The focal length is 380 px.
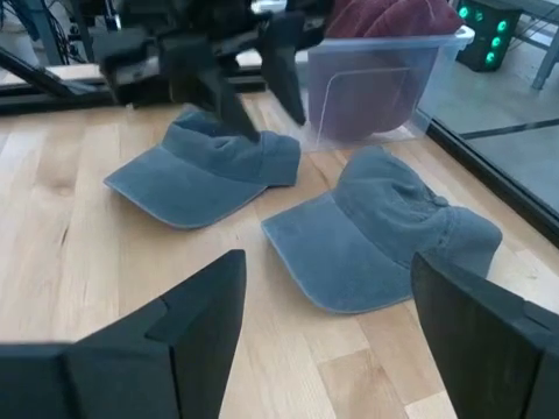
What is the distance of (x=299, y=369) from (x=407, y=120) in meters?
0.383

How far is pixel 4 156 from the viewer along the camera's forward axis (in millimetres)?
489

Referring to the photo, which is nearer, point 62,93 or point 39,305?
point 39,305

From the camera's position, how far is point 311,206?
1.189ft

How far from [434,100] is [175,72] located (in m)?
0.383

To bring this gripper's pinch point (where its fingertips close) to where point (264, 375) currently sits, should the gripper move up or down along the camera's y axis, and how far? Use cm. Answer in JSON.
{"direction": "down", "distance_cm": 10.3}

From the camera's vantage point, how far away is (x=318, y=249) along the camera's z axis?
0.324 meters

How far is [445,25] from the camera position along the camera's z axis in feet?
1.443

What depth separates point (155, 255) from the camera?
1.206ft

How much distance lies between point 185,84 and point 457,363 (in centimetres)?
25.6

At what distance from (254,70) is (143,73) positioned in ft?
1.502

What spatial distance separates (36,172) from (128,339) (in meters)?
0.487

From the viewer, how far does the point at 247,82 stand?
65.8 cm

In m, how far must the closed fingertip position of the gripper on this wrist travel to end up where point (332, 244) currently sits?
0.220

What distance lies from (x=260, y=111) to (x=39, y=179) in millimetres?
316

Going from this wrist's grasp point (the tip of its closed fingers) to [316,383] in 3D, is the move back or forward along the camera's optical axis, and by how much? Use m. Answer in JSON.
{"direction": "forward", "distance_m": 0.166}

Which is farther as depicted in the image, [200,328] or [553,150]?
[553,150]

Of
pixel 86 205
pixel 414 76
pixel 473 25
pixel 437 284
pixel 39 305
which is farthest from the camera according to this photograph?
pixel 473 25

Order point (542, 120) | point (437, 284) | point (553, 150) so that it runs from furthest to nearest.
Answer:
point (542, 120) → point (553, 150) → point (437, 284)

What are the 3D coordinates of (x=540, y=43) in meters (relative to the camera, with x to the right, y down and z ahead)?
(2.244, -1.424, 3.127)

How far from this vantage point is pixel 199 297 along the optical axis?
3.02 inches

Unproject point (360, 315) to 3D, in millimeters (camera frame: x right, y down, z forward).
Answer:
(69, 91, 319)

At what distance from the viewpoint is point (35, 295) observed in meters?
0.331

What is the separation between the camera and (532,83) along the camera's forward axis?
3.003 metres

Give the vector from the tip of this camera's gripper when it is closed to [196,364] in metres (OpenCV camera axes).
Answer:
(-0.031, 0.009, -0.040)

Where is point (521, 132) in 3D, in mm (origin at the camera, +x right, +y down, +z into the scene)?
(1576, -505, 2387)
